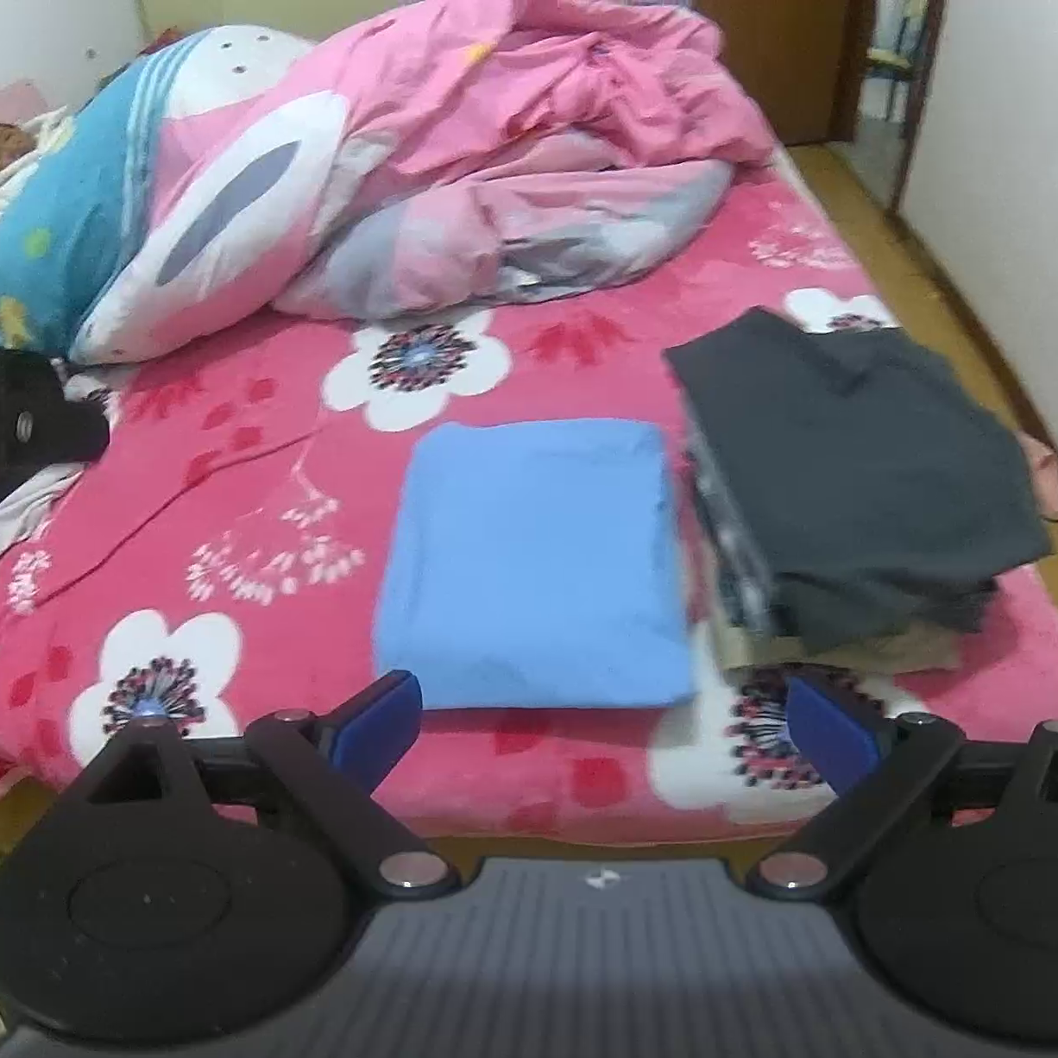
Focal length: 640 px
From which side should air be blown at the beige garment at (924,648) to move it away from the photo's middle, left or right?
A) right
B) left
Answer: B
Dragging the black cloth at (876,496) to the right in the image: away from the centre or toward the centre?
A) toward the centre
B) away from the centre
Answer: B
